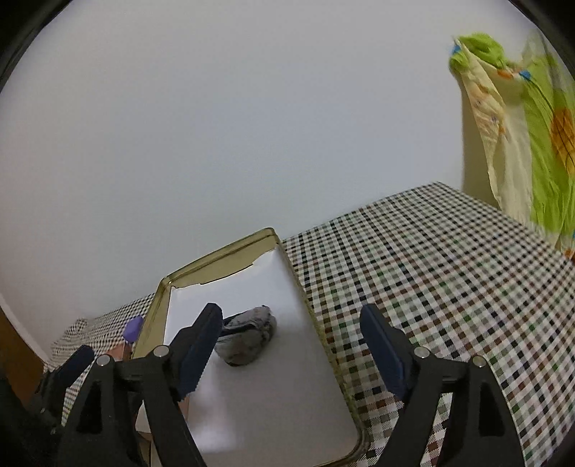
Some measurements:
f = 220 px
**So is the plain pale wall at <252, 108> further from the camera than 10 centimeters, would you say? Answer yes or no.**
Yes

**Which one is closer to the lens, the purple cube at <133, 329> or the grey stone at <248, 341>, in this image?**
The grey stone

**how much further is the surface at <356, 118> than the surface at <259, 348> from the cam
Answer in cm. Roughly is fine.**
About 10 centimeters

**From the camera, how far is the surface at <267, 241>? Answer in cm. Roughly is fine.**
About 32 centimeters

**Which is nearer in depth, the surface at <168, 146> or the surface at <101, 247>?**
The surface at <168, 146>

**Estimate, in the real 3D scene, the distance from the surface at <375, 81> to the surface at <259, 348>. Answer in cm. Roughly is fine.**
About 40 centimeters

